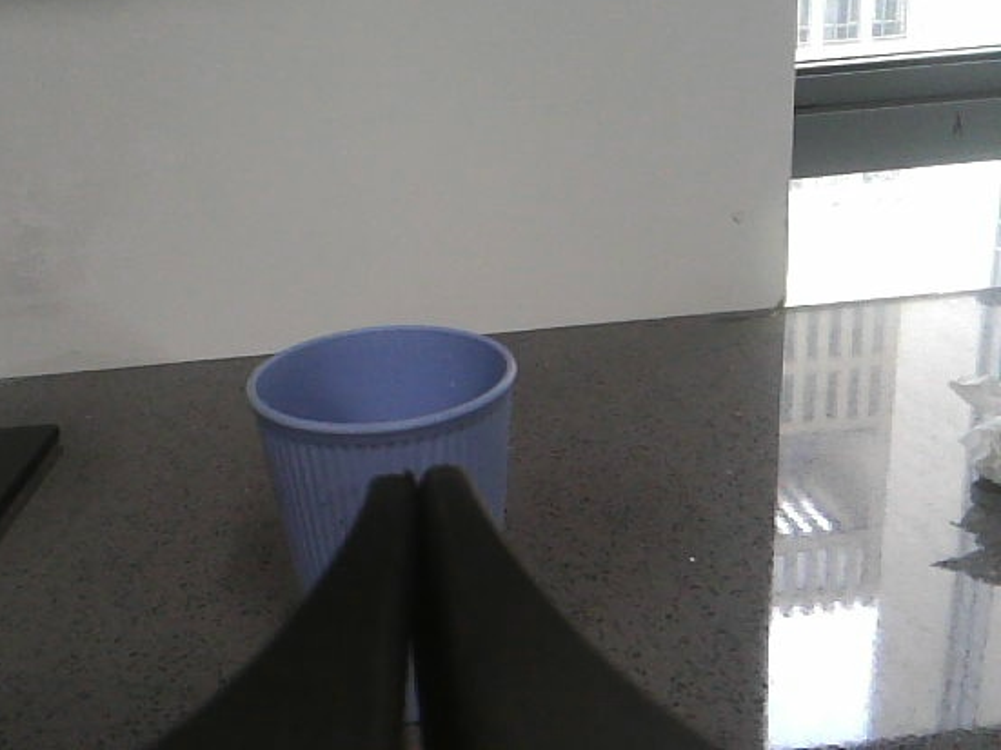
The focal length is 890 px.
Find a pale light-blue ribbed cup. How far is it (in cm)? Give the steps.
Pixel: (382, 440)
Endpoints: (270, 474), (511, 410)
Size in pixels = √((511 - 270)² + (474 - 410)²) = 249 px
Real size ≈ 7.0 cm
Depth = focal length · real size / size in pixels = 890 · 7.0 / 249 = 25.0 cm
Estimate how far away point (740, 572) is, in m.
0.34
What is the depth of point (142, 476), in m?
0.44
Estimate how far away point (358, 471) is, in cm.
23.7
